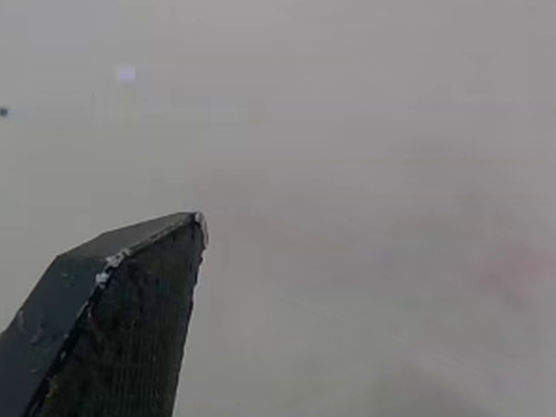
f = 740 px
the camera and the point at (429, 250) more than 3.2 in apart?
Yep

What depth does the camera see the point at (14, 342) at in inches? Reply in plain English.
I'd say 3 in.

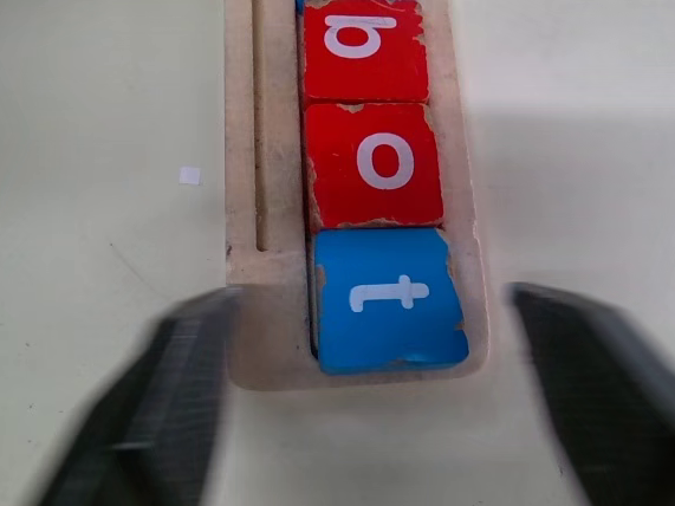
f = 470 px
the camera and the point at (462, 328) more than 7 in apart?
Nope

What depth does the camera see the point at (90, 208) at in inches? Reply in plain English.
I'd say 4 in.

